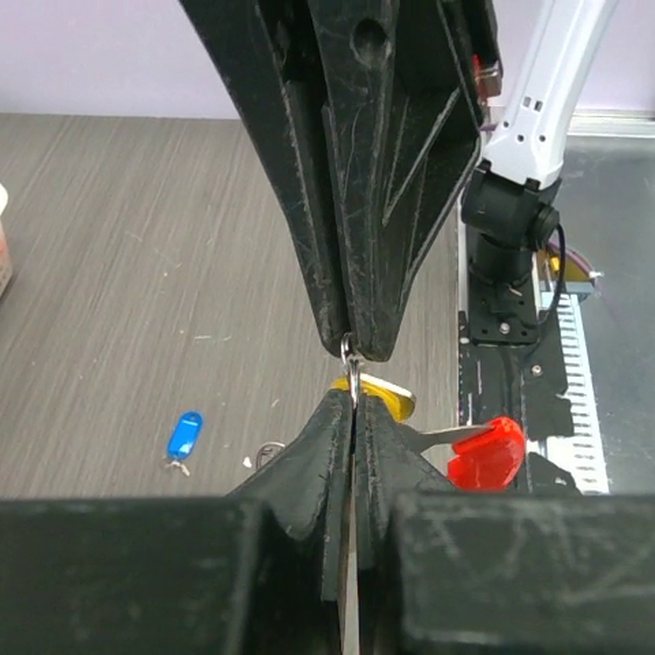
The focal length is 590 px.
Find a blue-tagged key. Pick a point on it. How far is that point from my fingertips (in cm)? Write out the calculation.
Where the fingertips would meet: pixel (350, 402), depth ~ 14.9 cm
Blue-tagged key: pixel (184, 433), depth ~ 55.2 cm
Forward = object depth - fingertip depth = 55.2 - 14.9 = 40.3 cm
Right of the fingertips ~ -16.1 cm
Down from the fingertips ~ 7.8 cm
Straight-line distance = sqrt(forward**2 + right**2 + down**2) = sqrt(40.3**2 + (-16.1)**2 + 7.8**2) = 44.1 cm
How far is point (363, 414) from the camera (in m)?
0.124
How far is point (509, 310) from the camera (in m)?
0.618
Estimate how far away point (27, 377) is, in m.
0.596
